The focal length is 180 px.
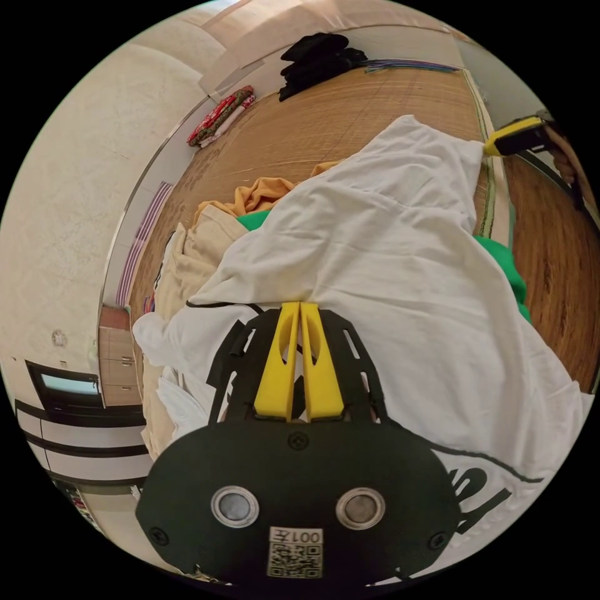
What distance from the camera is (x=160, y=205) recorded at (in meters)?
1.027

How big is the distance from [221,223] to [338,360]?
0.220 meters

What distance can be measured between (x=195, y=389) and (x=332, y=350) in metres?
0.192

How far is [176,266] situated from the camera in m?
0.214

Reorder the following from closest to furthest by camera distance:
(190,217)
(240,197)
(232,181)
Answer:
(240,197) → (232,181) → (190,217)

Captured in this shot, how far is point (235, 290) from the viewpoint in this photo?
137mm

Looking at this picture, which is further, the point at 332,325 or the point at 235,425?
the point at 332,325

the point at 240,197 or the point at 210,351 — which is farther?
the point at 240,197

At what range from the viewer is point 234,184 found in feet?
1.295

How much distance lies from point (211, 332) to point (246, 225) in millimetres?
124

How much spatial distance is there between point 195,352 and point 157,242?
1.126 m

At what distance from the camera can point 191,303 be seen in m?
0.150

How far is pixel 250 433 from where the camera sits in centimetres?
4.7

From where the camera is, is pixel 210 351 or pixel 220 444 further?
pixel 210 351

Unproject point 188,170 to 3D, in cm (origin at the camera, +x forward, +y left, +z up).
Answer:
(94.6, 89.6, 103.5)

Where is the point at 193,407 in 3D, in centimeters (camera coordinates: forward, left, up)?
(17.5, 14.1, -13.1)

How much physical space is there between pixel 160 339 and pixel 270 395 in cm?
15.8

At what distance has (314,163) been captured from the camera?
0.249 meters

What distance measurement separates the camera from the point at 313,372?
0.075 meters

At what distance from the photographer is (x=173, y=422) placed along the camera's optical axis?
21.3 cm

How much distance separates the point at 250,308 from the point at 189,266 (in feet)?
0.416

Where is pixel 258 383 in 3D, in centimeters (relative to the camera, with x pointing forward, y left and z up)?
(6.9, 1.9, -3.4)

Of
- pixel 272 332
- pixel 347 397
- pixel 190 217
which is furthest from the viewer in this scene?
pixel 190 217
